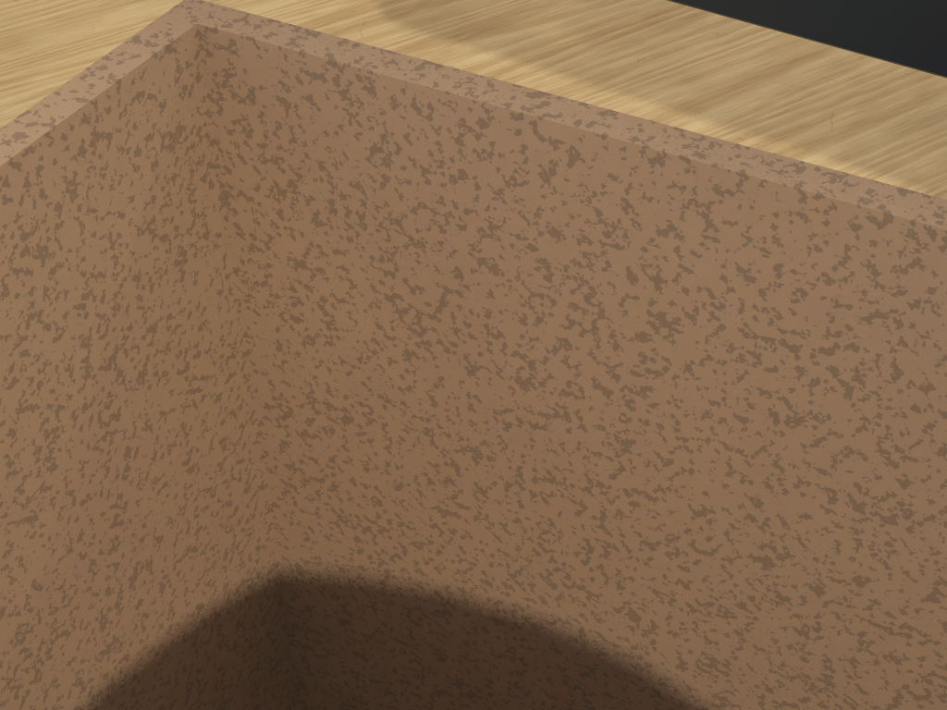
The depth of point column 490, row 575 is 0.287 m.
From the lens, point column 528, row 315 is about 0.241 m away.
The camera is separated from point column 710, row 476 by 0.242 m.
